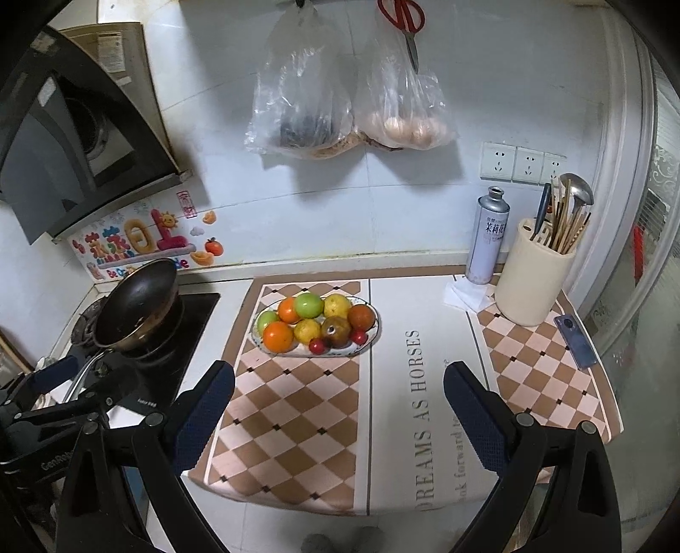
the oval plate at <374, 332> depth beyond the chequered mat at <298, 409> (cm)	7.8
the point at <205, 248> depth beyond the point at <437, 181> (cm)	16.5
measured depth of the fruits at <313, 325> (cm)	50.5
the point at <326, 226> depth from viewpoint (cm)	62.8
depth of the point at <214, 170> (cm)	52.4
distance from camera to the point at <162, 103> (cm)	38.4
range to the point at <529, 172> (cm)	45.9
